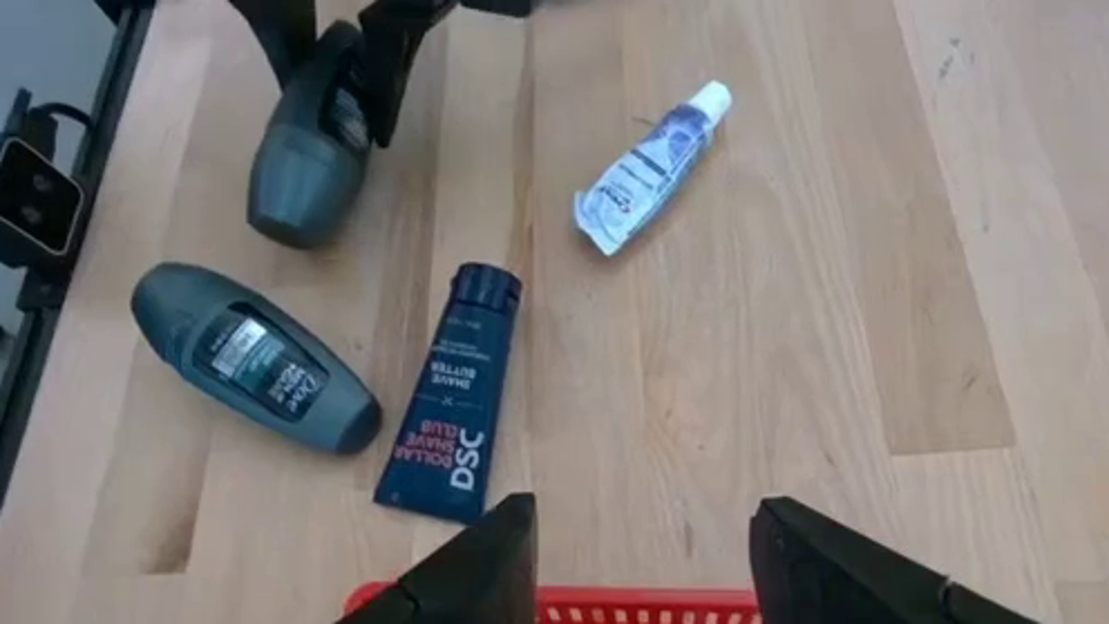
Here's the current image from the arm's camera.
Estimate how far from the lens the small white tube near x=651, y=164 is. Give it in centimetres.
32 centimetres
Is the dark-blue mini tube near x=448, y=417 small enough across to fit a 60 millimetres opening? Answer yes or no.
yes
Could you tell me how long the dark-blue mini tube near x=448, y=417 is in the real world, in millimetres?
103 millimetres
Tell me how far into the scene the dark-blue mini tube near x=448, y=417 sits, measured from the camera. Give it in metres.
0.29 metres
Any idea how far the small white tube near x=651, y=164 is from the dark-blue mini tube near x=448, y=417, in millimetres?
145 millimetres
